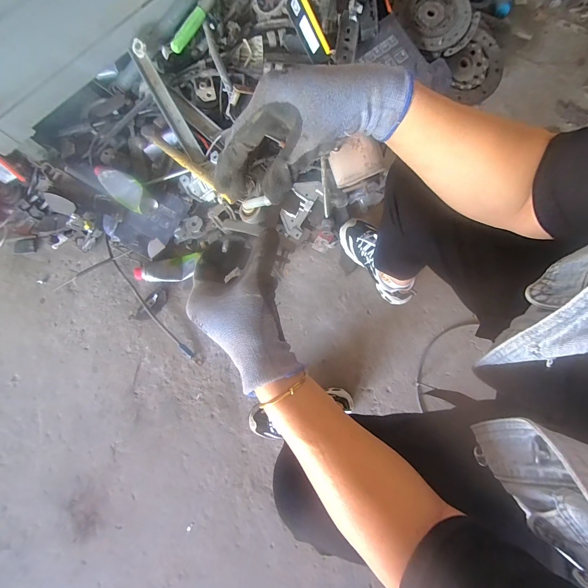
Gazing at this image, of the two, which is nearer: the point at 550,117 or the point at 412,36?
the point at 412,36

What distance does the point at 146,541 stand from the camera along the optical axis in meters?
0.731

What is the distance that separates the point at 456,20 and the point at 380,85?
87.8cm

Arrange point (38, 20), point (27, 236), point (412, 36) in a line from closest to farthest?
point (38, 20) < point (412, 36) < point (27, 236)

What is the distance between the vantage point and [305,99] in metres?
0.228

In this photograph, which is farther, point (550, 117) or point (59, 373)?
point (550, 117)

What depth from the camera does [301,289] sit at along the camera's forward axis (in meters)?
0.831

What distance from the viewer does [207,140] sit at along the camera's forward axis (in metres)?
0.799

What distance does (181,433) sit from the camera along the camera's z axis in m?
0.776

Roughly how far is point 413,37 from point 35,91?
37.70 inches

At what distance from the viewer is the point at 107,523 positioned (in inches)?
28.75

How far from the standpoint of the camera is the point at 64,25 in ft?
2.213

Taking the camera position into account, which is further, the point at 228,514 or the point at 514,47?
the point at 514,47

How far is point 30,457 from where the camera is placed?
75.0 centimetres

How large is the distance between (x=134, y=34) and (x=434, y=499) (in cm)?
113.4

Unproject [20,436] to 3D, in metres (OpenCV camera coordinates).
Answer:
(-0.710, 0.370, 0.765)

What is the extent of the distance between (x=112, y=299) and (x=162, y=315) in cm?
15.7

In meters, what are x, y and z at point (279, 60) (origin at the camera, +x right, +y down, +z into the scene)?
(-0.039, -0.634, 0.799)

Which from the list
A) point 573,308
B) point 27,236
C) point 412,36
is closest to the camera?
point 573,308

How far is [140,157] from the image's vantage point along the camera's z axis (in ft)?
2.663

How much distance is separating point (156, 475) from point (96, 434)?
19.0cm

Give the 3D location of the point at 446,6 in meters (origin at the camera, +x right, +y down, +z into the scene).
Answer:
(0.409, -0.770, 0.790)

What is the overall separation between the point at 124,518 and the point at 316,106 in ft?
3.209
